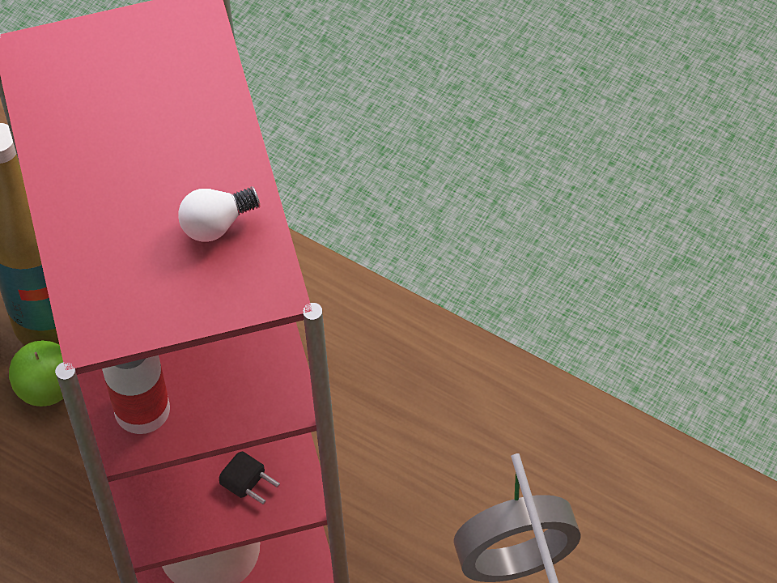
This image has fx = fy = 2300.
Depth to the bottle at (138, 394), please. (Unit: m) 1.69
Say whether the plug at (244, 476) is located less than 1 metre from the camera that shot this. No.
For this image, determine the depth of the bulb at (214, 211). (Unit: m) 1.61
